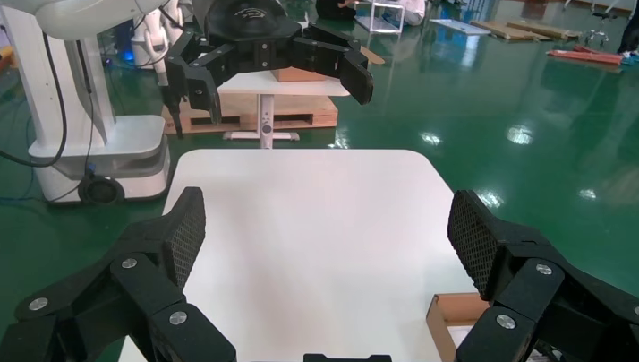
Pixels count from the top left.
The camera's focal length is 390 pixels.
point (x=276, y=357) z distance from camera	19.6 inches
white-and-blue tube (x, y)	not in frame
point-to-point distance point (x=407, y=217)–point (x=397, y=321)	8.9 inches
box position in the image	(x=451, y=316)
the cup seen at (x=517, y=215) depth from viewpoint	not found
